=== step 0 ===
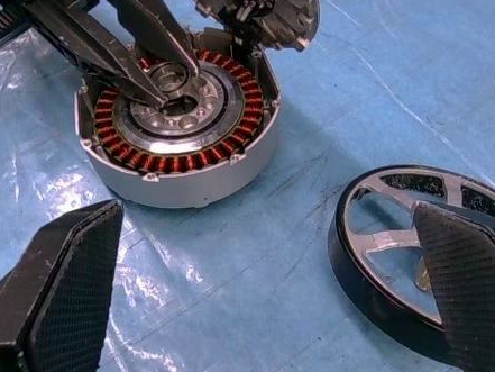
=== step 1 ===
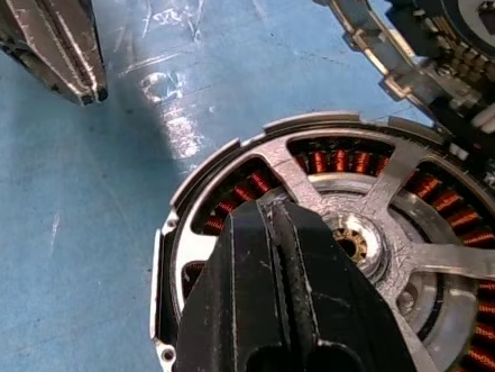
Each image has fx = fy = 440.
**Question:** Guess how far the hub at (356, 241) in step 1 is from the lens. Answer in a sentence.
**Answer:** Its depth is about 105mm.

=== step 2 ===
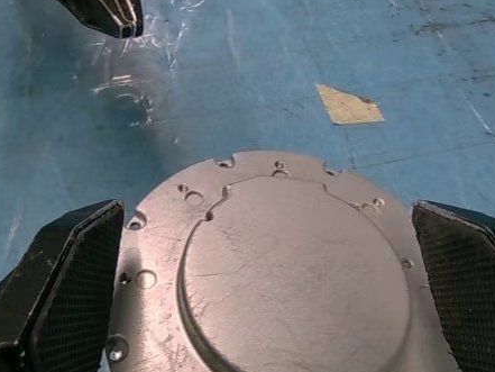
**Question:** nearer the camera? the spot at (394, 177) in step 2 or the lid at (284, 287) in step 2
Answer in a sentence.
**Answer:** Pretty sure it's the lid at (284, 287) in step 2.

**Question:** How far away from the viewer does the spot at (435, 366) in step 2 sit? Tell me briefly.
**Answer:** Looks like 89mm.

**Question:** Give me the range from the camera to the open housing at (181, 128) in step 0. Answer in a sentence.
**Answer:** It's roughly 188mm from the lens.

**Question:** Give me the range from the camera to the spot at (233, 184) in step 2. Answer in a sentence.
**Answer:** I'd estimate 102mm.

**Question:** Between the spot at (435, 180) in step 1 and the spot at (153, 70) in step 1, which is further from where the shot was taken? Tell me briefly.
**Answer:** the spot at (153, 70) in step 1

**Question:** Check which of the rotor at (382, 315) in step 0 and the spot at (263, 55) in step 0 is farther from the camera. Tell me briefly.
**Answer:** The spot at (263, 55) in step 0.

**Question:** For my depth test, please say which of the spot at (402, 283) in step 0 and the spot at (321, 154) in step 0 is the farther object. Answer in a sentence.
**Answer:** The more distant is the spot at (321, 154) in step 0.

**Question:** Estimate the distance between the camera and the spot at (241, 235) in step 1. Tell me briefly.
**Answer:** Estimated at 81mm.

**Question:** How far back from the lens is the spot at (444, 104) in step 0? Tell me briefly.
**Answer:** Maybe 231mm.

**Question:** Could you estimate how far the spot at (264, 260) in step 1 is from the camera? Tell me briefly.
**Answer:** Maybe 74mm.

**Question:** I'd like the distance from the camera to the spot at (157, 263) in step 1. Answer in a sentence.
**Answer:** The depth is 111mm.

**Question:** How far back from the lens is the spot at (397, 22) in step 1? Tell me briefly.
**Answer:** Around 105mm.

